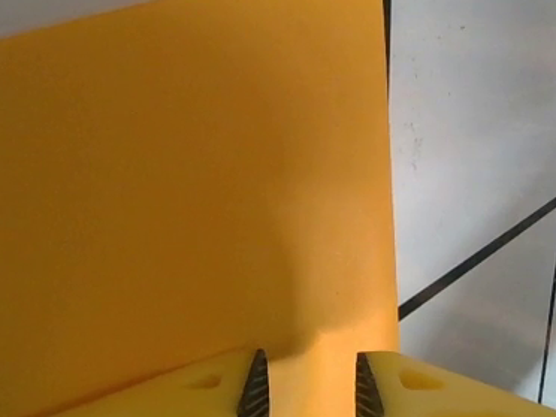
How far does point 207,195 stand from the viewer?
0.077 meters

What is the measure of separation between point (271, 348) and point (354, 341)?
0.072 feet

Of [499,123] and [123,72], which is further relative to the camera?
[499,123]

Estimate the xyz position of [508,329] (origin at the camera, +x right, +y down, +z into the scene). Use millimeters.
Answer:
(70, 37, 179)

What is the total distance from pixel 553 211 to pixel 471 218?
0.056 meters

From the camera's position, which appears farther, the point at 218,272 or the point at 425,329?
the point at 425,329

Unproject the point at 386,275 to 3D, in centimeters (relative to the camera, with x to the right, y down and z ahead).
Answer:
(2.0, 1.2, 11.2)

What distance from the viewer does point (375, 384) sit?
78 millimetres

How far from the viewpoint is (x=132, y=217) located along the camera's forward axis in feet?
0.231

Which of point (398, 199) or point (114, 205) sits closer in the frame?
point (114, 205)

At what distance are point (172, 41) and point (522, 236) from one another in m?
0.134

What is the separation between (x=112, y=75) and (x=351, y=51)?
0.040 meters

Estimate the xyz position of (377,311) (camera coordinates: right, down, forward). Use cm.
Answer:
(1.9, 1.9, 11.3)

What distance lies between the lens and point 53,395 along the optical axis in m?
0.070

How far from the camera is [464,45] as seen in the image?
0.397ft

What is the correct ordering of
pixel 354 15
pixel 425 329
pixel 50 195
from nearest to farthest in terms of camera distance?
1. pixel 50 195
2. pixel 354 15
3. pixel 425 329

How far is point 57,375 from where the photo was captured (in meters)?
0.070

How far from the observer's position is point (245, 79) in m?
0.077

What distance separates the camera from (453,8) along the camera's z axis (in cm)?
11.5

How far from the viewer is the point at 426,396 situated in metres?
0.074

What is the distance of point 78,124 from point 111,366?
0.030 metres

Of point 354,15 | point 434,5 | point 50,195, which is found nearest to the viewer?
point 50,195
